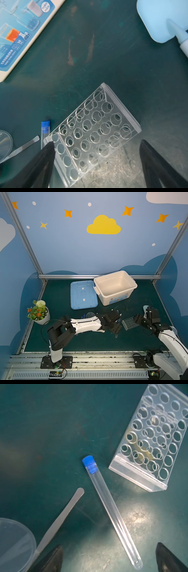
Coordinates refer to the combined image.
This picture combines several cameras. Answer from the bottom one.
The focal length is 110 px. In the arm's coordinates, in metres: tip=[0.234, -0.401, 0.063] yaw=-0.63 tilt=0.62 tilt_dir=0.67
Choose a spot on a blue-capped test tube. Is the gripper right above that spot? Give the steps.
Blue-capped test tube: at (111, 511)
Where the gripper would land: (100, 530)
Error right in the picture ≈ 0.015 m
Error up in the picture ≈ 0.023 m
Picture right, in the arm's axes = (cos(yaw), sin(yaw)) = (cos(-0.63), sin(-0.63)) = (0.808, -0.589)
Picture up, in the arm's axes = (-sin(yaw), cos(yaw)) = (0.589, 0.808)
Move = error right × picture right + error up × picture up = 0.015 × (0.808, -0.589) + 0.023 × (0.589, 0.808) = (0.026, 0.010) m
New position = tip + move = (0.234, -0.401) + (0.026, 0.010) = (0.260, -0.391) m
Distance to move = √(0.026² + 0.010²) = 0.028 m
Lined up (within 0.02 m)? 0.028 ≥ 0.02, so no
